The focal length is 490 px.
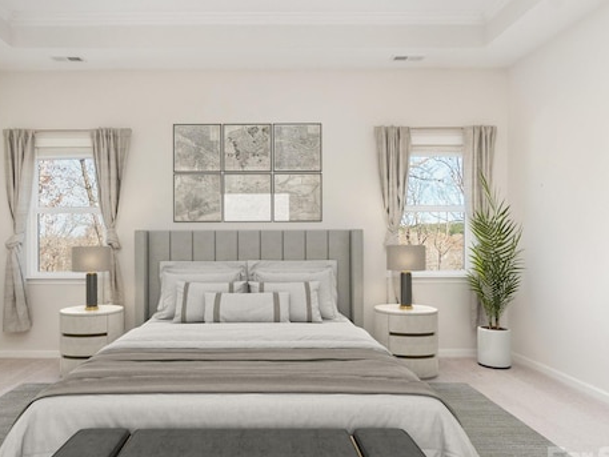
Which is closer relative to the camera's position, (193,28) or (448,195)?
(193,28)

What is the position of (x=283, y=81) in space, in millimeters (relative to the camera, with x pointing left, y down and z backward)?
(217, -1435, -4866)

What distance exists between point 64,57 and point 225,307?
2.72 m

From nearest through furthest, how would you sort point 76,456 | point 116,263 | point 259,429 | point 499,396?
point 76,456
point 259,429
point 499,396
point 116,263

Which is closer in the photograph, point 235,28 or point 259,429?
point 259,429

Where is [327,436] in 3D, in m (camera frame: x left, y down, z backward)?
(-0.09, 0.85, -2.00)

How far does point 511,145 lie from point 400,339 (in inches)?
89.0

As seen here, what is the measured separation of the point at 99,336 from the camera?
402cm

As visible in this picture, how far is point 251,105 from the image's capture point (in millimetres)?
4835

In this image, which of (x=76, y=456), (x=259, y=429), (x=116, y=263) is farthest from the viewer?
(x=116, y=263)

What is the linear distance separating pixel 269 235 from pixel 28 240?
245cm

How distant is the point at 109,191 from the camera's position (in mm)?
4623

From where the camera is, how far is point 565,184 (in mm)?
4244

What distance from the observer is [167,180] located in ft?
15.6

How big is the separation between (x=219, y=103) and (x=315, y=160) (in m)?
1.10

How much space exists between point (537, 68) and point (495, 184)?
1.10 meters

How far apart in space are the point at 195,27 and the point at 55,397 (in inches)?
129

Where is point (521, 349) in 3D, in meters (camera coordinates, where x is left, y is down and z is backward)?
(-2.03, 1.15, -4.83)

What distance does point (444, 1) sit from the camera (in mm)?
4192

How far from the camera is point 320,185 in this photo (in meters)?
4.88

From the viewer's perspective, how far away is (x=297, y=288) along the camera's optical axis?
395 cm

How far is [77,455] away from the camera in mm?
1739

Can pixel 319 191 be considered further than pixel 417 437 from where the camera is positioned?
Yes
